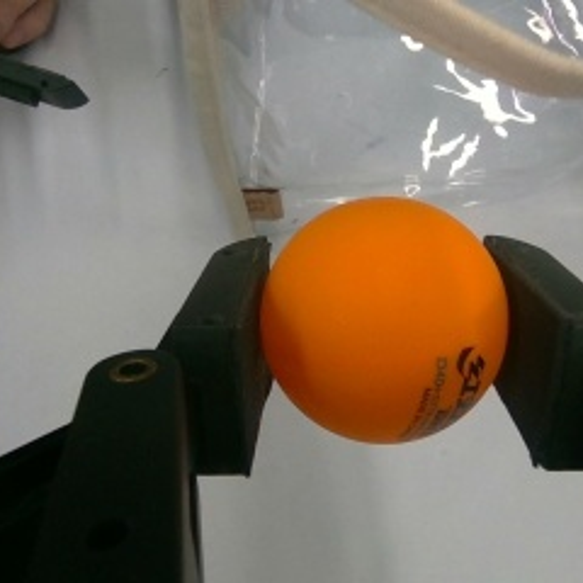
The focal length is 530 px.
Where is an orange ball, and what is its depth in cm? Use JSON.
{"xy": [385, 302], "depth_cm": 8.3}
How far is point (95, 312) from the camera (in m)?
0.304
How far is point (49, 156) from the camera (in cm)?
32.4
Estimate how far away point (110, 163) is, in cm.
31.9
